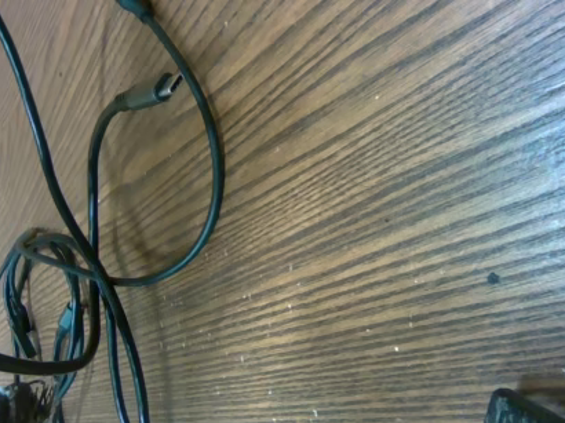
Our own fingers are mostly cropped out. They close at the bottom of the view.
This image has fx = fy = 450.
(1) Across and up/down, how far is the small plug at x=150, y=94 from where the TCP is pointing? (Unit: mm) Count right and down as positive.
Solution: -57, -49
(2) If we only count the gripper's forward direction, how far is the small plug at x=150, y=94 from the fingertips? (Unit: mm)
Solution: 148
